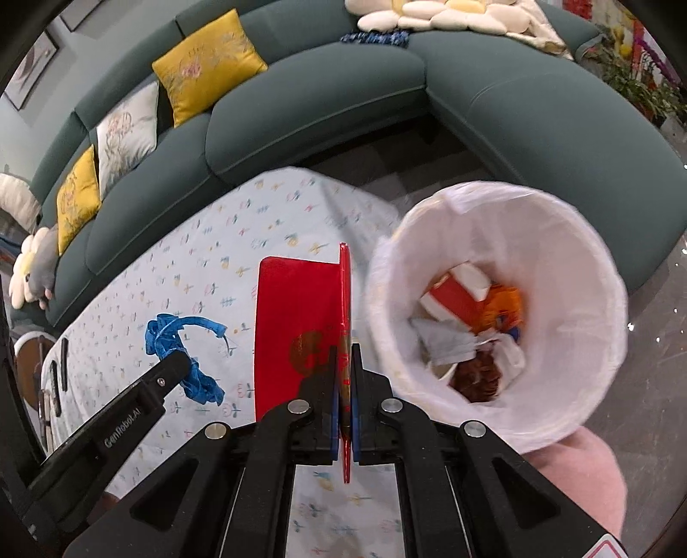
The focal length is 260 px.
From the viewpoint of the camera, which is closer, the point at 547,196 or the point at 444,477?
the point at 444,477

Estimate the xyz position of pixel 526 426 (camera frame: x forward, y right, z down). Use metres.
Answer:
(0.154, 0.144, 0.110)

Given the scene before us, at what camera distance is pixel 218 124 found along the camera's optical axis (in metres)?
0.633

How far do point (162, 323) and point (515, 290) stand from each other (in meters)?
0.391

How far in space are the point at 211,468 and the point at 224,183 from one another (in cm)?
81.5

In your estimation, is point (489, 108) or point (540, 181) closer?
point (540, 181)

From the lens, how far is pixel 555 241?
225mm

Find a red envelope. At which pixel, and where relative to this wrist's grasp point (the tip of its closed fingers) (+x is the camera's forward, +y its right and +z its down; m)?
[296,317], offset (-0.014, -0.022, -0.024)

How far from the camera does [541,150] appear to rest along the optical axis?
0.336 metres

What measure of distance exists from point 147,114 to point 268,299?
116.8 cm

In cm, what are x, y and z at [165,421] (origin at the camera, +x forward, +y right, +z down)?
(25.3, -23.1, 17.1)

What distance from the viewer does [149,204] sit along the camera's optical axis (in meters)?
0.638

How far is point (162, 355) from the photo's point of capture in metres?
0.140

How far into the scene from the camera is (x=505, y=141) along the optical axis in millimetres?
406

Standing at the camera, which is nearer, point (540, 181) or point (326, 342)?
point (326, 342)

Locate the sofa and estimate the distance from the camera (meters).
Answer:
[322,94], 0.573 meters

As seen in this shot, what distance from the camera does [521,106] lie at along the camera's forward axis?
14.03 inches

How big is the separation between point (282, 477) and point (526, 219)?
1.013 ft

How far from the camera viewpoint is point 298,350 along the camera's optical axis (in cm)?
11.4

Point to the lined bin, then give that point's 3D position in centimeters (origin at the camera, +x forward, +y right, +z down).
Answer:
(536, 214), at (22.3, 20.6, -7.9)
